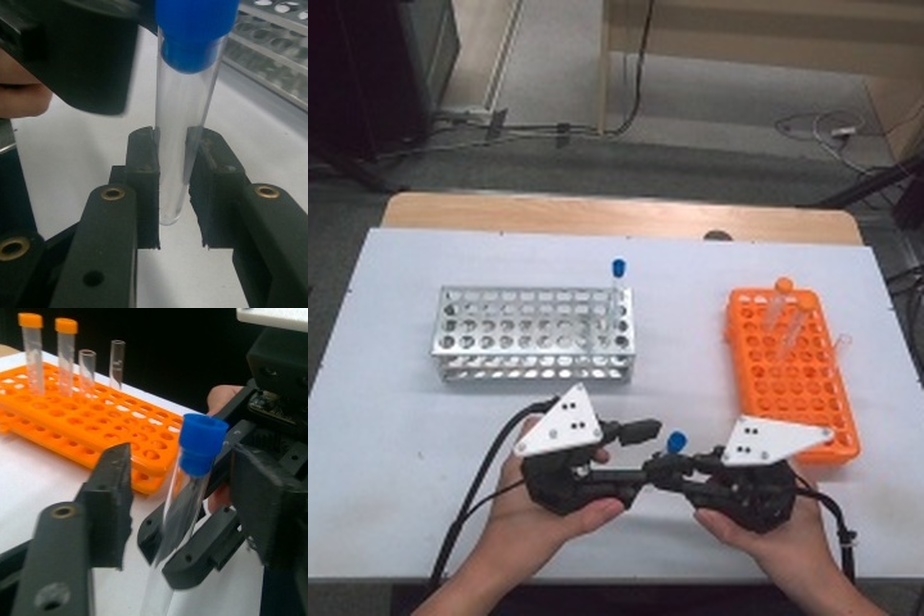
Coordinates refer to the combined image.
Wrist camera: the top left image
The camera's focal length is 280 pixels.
Range to the point at (239, 90)?
[A] 178.2 cm
[B] 27.7 cm
[C] 95.8 cm
[D] 51.5 cm
Answer: B
Range to the point at (135, 87)?
[A] 243.0 cm
[B] 30.8 cm
[C] 61.3 cm
[D] 122.1 cm
Answer: B
Range to the point at (32, 137)?
[A] 16.8 cm
[B] 28.2 cm
Answer: B
Range to the point at (306, 126)?
[A] 10.7 cm
[B] 23.4 cm
Answer: B
Range to the point at (49, 155)?
[A] 26.1 cm
[B] 12.2 cm
Answer: A
